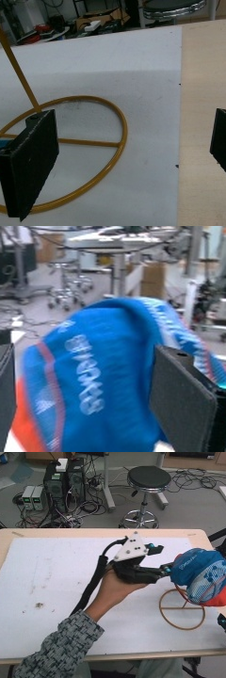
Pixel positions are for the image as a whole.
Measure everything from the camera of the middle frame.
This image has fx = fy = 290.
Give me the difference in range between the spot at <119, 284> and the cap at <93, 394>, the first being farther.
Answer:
about 2.13 m
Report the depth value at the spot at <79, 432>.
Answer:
about 0.17 m
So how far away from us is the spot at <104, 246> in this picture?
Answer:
about 1.87 m
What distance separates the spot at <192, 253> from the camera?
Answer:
about 1.96 m
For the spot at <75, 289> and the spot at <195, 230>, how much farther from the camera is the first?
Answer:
about 1.66 m
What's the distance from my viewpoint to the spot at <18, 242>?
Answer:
about 3.38 m
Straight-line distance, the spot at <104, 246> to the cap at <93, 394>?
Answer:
about 1.80 m
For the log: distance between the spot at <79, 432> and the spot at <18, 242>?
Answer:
about 3.61 m
